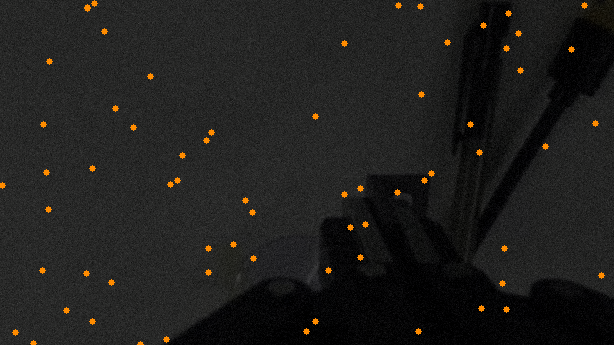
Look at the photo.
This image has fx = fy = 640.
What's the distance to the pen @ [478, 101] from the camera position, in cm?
19.6
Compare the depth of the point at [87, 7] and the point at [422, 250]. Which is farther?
point at [87, 7]
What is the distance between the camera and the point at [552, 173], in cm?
21.0
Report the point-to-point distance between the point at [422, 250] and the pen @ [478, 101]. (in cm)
7.3
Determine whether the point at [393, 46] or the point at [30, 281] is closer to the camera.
point at [393, 46]
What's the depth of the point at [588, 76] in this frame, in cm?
18.6
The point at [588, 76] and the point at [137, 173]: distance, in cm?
13.9
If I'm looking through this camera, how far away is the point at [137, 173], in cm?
20.8
